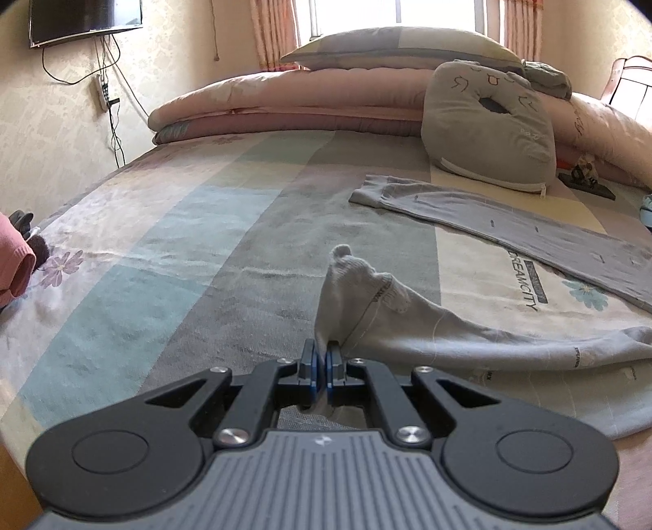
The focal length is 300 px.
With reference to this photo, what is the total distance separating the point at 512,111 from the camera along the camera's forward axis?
1.579 feet

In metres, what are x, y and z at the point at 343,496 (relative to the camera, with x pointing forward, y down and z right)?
(0.043, 0.039, 0.004)

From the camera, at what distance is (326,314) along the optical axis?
0.472 ft

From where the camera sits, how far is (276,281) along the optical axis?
0.307m

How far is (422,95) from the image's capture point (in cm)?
62.9

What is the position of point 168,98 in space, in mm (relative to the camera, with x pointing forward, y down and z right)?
(1483, -1101, -960)

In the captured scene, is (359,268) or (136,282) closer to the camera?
(359,268)

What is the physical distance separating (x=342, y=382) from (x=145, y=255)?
0.366m

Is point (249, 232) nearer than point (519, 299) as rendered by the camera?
No

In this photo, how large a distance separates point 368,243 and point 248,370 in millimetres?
199

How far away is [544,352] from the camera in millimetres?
171

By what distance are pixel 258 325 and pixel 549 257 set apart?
1.193ft

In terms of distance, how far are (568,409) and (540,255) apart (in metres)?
0.227

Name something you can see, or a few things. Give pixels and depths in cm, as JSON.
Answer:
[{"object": "bedspread", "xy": [163, 252], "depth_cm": 36.4}]

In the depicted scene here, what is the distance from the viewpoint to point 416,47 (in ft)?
2.026

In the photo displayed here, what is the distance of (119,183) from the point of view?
2.066ft

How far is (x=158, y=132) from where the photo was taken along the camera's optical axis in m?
0.917

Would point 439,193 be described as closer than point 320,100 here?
Yes
